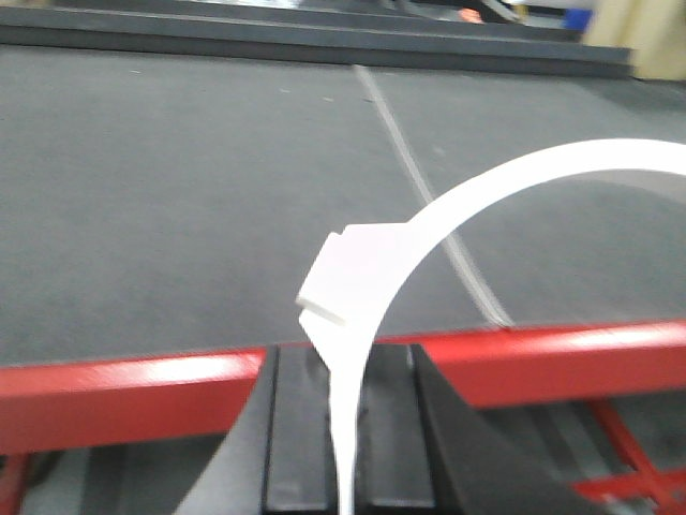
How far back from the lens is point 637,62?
I'd estimate 1.529 m.
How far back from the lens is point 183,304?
I'd estimate 0.603 m.
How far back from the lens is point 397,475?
I'd estimate 0.080 m.
